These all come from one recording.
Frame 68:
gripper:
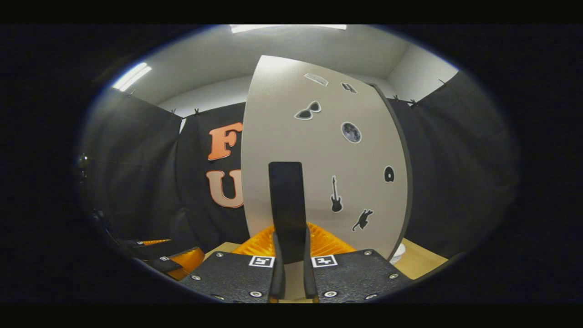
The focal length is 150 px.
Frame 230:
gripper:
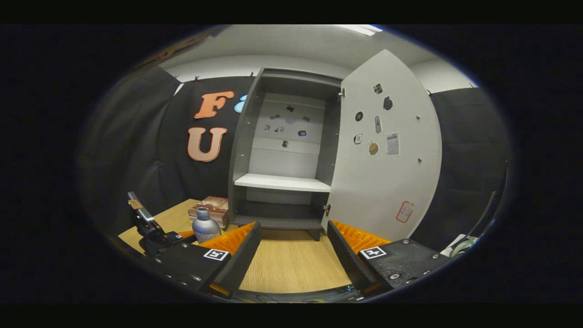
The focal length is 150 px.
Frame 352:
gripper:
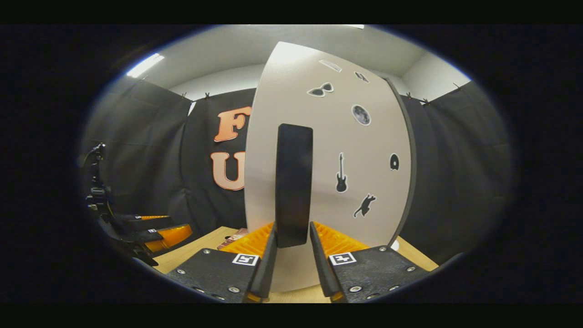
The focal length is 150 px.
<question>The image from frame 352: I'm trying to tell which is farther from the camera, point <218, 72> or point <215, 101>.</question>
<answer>point <218, 72></answer>
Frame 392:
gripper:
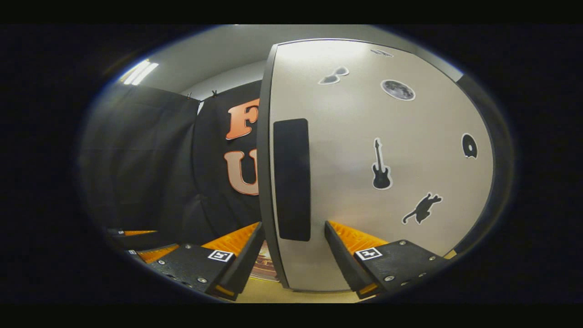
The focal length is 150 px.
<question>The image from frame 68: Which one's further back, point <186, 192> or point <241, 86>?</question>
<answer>point <241, 86></answer>
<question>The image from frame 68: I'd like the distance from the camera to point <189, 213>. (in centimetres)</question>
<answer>85.5</answer>
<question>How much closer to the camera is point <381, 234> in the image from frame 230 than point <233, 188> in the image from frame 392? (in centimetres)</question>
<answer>58.7</answer>
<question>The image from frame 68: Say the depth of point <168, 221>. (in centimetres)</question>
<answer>80.0</answer>
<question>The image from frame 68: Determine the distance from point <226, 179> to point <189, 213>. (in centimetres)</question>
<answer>39.9</answer>
